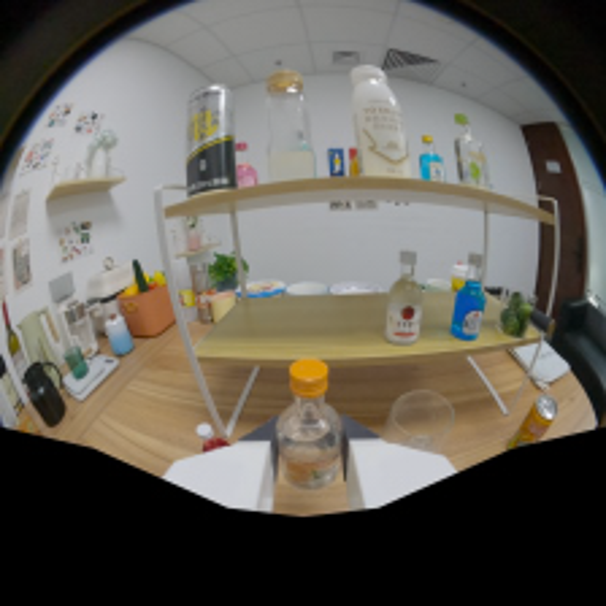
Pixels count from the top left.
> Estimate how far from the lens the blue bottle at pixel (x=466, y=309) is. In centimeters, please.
21.5
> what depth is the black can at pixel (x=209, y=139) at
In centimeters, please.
17.6
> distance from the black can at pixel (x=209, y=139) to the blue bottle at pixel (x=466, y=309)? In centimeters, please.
32.2
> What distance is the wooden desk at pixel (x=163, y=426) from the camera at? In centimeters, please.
32.1
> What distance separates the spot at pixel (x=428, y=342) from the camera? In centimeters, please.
23.7
